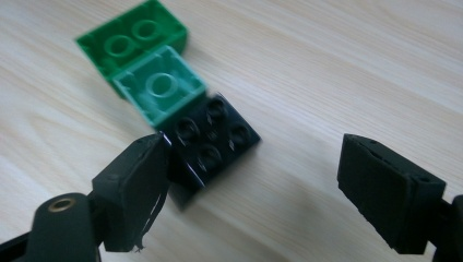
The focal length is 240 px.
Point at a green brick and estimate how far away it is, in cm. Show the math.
Position in the image: (145, 30)
Opposite edges: (94, 63), (177, 19)
Apparent span = √((177 − 94)² + (63 − 19)²) = 94 px
Physical span ≈ 4.7 cm
Distance = focal length × physical span / apparent span = 240 × 4.7 / 94 = 12.0 cm
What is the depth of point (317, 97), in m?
0.137
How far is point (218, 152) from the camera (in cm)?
11.2
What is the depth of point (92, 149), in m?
0.123
